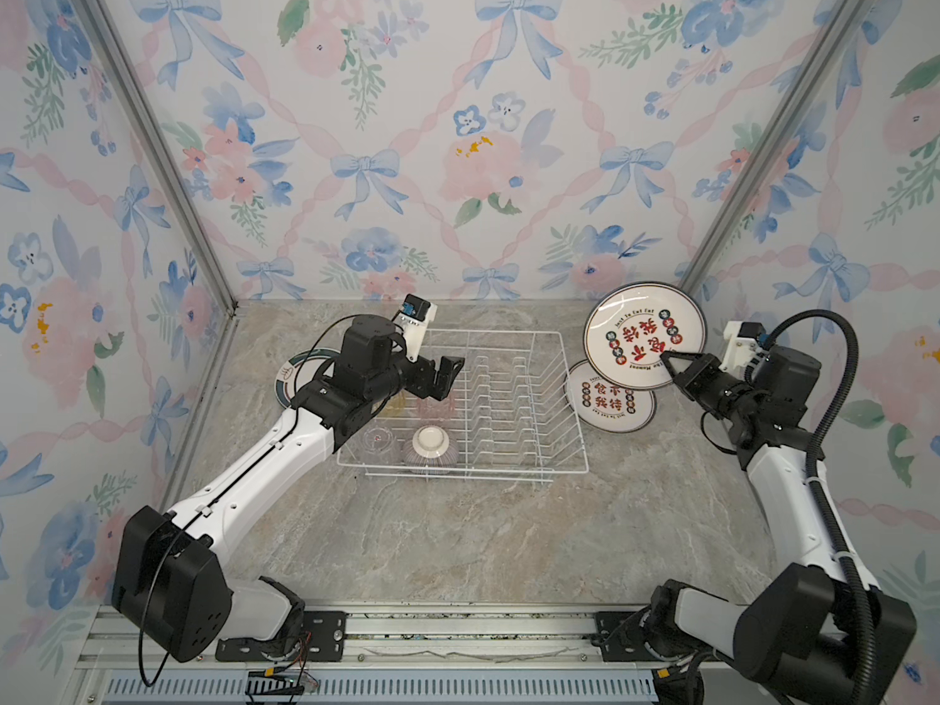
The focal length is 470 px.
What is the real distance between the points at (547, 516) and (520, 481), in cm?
8.1
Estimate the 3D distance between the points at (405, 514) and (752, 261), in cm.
89.3
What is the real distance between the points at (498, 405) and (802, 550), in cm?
62.9
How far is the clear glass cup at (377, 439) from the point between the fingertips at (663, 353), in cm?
52.3
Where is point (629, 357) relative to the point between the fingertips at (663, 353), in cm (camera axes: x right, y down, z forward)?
-4.5, 0.7, 2.9
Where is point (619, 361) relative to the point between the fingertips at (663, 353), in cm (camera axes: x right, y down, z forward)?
-6.0, 1.4, 3.6
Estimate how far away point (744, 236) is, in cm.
102.6
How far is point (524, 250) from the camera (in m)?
1.140
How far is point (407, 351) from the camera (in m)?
0.697
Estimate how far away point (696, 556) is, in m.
0.839
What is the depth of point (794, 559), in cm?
44.6
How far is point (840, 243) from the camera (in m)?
0.789
